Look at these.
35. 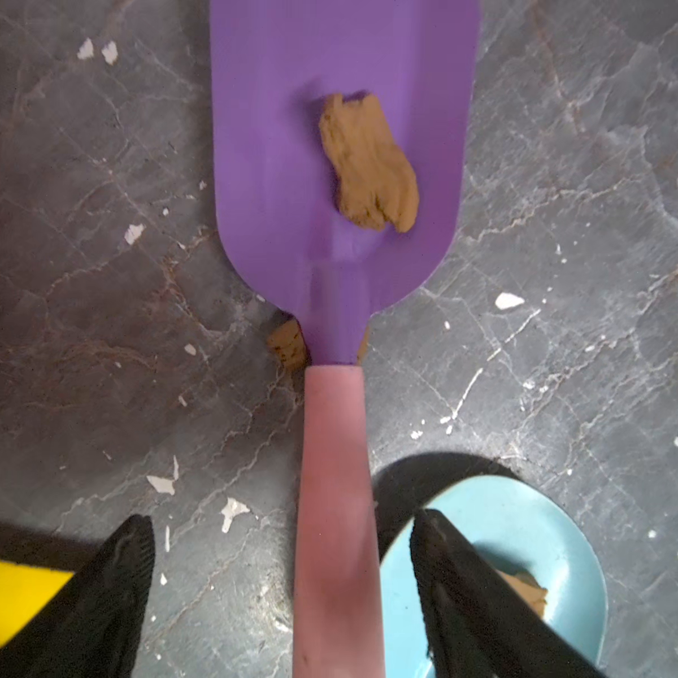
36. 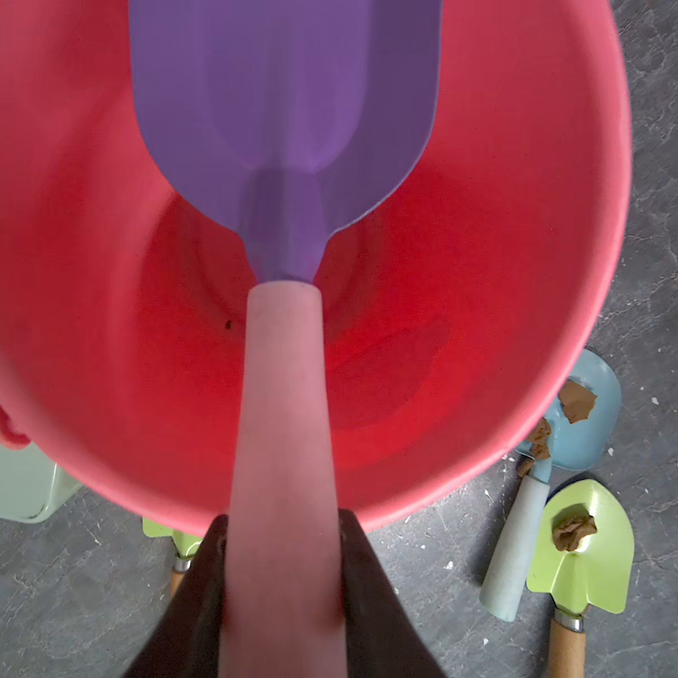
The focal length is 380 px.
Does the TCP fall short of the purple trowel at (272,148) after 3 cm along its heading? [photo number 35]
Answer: yes
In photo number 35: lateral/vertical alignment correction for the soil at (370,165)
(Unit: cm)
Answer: right by 2.5 cm and up by 7.7 cm
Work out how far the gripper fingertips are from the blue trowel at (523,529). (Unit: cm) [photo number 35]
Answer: 8.1 cm
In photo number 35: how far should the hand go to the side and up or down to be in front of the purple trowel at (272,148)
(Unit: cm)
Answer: left by 0.4 cm and up by 8.1 cm
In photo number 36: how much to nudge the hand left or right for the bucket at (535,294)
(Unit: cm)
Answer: right by 8.6 cm
